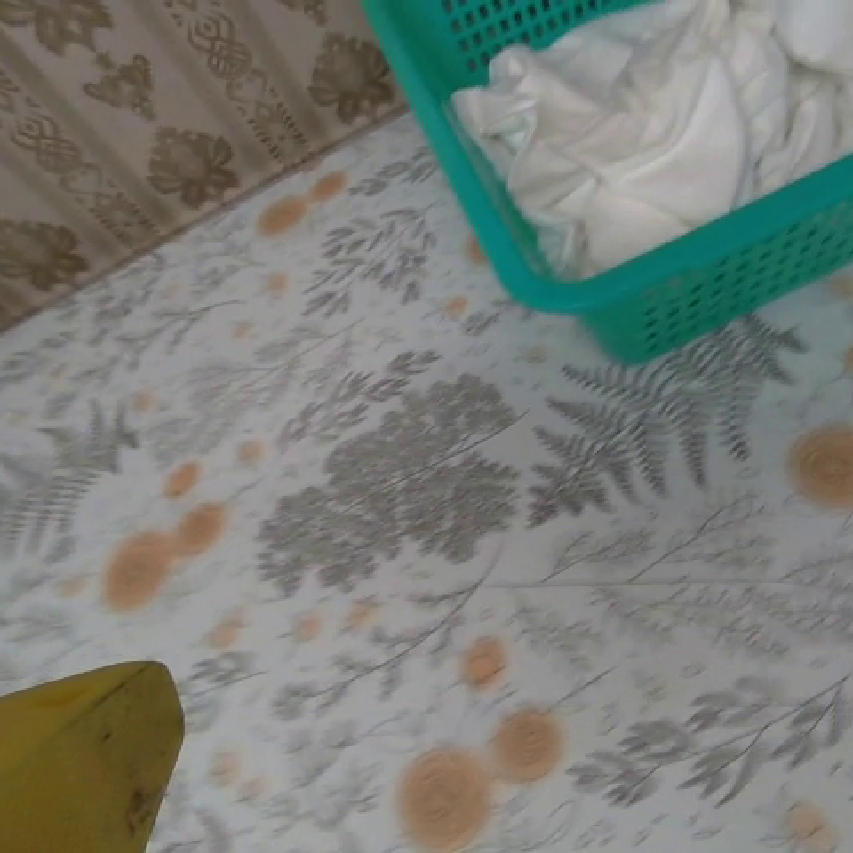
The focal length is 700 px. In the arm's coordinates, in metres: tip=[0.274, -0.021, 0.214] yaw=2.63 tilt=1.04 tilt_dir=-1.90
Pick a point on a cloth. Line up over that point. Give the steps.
Cloth: pixel (686, 98)
Spot straight below the gripper: (683, 798)
Gap right in the image ~ 0.054 m
Gap up in the image ~ 0.296 m
Image right, in the arm's axes = (cos(yaw), sin(yaw)) = (cos(2.63), sin(2.63)) = (-0.872, 0.490)
Image up, in the arm's axes = (-sin(yaw), cos(yaw)) = (-0.490, -0.872)
Move = gap right * image right + gap up * image up = 0.054 * (-0.872, 0.490) + 0.296 * (-0.490, -0.872) = (-0.192, -0.232) m
New position = tip + move = (0.274, -0.021) + (-0.192, -0.232) = (0.082, -0.253) m
Distance to move = sqrt((-0.192)**2 + (-0.232)**2) = 0.301 m
Lined up to begin with (within 0.02 m)? 0.301 >= 0.02, so no
